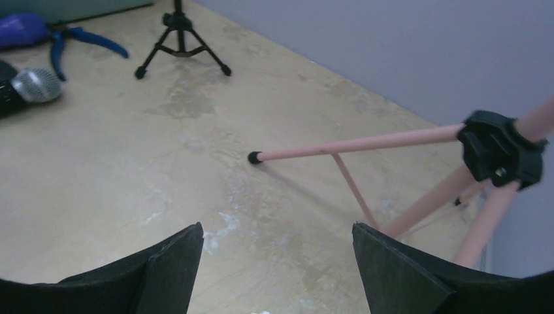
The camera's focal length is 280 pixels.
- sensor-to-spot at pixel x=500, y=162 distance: 192 mm
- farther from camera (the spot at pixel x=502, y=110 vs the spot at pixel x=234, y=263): the spot at pixel x=502, y=110
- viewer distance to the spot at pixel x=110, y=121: 442 mm
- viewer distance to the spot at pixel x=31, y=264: 315 mm
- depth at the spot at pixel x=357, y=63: 599 mm
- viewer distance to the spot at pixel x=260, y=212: 407 mm
